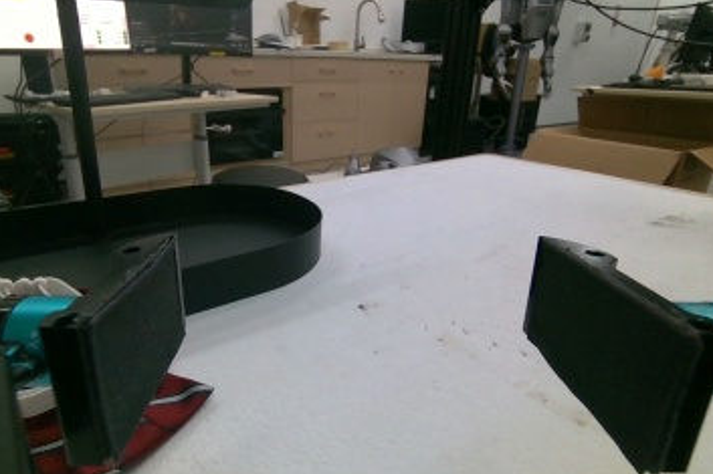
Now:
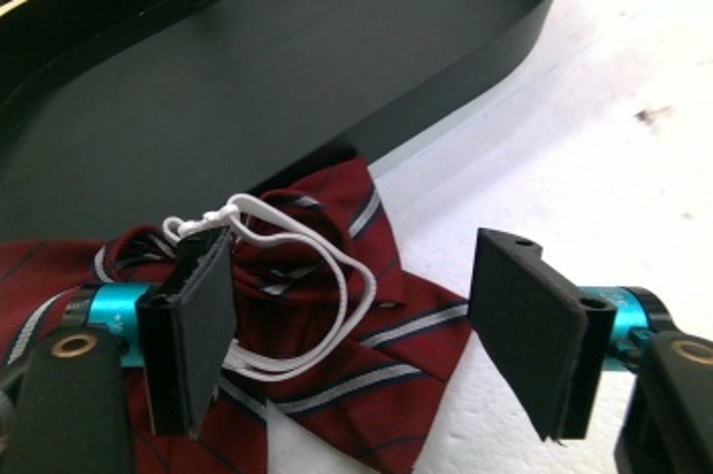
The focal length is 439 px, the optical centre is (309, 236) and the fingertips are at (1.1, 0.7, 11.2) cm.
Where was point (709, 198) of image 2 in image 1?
[391, 345]
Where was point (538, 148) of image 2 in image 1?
[291, 317]
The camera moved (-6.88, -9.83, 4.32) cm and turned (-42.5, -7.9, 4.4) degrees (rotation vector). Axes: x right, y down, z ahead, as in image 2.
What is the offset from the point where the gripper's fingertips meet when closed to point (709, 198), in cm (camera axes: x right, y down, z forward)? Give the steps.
Match in image 1: (391, 345)
Lens distortion: small
Corrected for the turn = (391, 345) rotated by (42.5, 7.9, -4.4) degrees = (467, -17)
Disparity in x = 467 - 709 = -242 px
Pixels from centre = 467 - 309 = 158 px
Depth = (focal length · move right - pixels from centre · move ahead) / disparity = (439 · (-6.88) - 158 · 4.32) / (-242) = (-3020.32 - 682.56) / (-242) = -3702.88 / (-242) = 15.3 cm
Right of the camera ≈ 14.1 cm
Down from the camera ≈ -1.3 cm
Offset = (right, down, depth) - fingertips = (14.1, -1.3, 15.3) - (1.1, 0.7, 11.2) = (13.0, -2.0, 4.1) cm
Between the fingers? no
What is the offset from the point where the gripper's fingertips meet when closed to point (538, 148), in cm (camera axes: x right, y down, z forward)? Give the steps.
Match in image 1: (291, 317)
Lens distortion: small
Corrected for the turn = (291, 317) rotated by (42.5, 7.9, -4.4) degrees = (350, -41)
Disparity in y = -41 - 148 = -189 px
Pixels from centre = -41 - 236 = -277 px
Depth = (focal length · move down - pixels from centre · move ahead) / disparity = (439 · (-9.83) - (-277) · 4.32) / (-189) = (-4315.37 - (-1196.64)) / (-189) = -3118.73 / (-189) = 16.5 cm
Right of the camera = (x - centre x) · depth / focal length = (538 - 309) · 16.5 / 439 = 8.6 cm
Down from the camera = (y - centre y) · depth / focal length = (148 - 236) · 16.5 / 439 = -3.3 cm
Offset = (right, down, depth) - fingertips = (8.6, -3.3, 16.5) - (1.1, 0.7, 11.2) = (7.5, -4.0, 5.3) cm
Between the fingers? no
